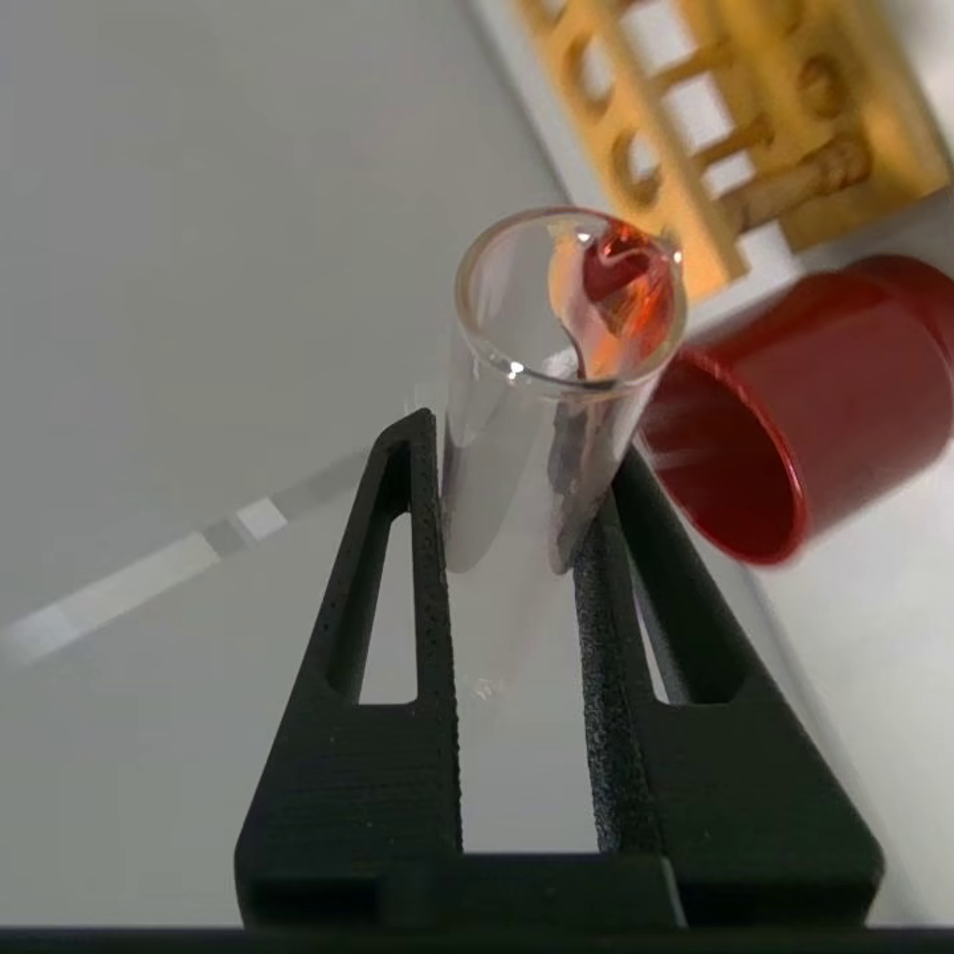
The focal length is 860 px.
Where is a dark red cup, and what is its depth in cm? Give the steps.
Location: (815, 399)
Edges: (761, 307), (884, 492)
Apparent size = sqrt((884 - 761)^2 + (492 - 307)^2) = 222 px
Physical size: about 6.8 cm
Depth = focal length * physical size / apparent size = 860 * 6.8 / 222 = 26.3 cm
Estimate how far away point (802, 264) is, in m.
0.33
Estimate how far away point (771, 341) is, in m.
0.26
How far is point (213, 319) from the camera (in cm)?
41.8
